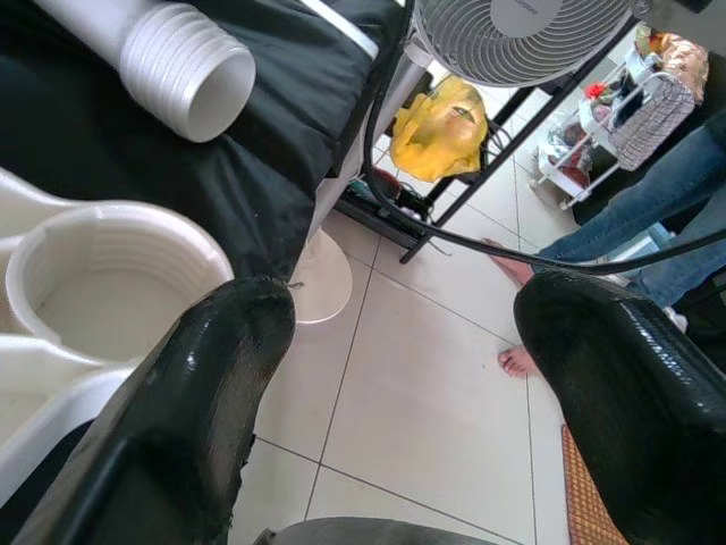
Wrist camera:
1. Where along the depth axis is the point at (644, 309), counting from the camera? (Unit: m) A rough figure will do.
0.07 m
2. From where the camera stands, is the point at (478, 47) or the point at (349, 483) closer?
the point at (478, 47)
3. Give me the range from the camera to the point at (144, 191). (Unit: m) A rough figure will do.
0.18 m
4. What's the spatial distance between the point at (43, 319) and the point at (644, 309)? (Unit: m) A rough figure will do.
0.16 m
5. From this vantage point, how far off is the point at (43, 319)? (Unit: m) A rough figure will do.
0.13 m
